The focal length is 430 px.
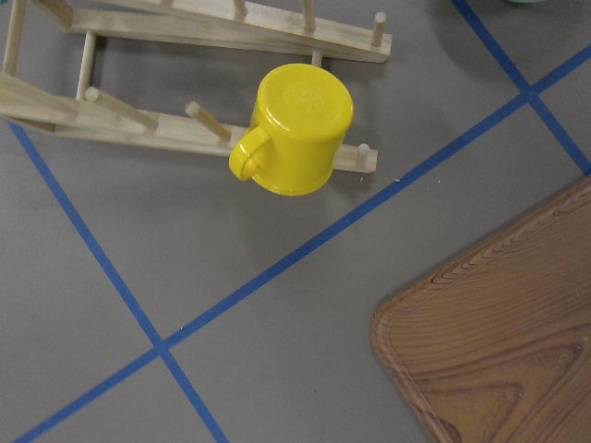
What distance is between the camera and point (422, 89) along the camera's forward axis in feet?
1.242

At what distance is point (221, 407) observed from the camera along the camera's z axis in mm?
383

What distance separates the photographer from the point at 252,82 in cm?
38.8

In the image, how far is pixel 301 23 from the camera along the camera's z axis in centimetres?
35.0

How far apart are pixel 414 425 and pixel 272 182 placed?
0.790 ft

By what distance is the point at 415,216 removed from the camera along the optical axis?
0.375 meters

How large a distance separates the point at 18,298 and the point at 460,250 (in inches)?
16.02

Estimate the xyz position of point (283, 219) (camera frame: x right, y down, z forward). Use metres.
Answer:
(-0.010, -0.004, 0.385)

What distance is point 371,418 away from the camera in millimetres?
371

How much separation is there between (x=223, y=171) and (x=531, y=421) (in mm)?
335

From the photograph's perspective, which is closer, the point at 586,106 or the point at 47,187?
the point at 586,106

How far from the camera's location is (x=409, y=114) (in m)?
0.379

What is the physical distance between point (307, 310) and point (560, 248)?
8.51 inches

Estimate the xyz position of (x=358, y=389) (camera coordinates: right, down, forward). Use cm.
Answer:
(5.5, 14.5, 37.3)

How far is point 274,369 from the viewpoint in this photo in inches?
14.97

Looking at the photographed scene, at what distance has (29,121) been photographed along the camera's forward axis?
0.356m

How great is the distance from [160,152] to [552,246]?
13.75 inches

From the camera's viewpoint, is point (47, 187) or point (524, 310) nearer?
point (524, 310)

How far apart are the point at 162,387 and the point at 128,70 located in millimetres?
294

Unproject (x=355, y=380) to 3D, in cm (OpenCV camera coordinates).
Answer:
(5.2, 13.7, 37.4)

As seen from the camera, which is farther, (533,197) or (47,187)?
(47,187)
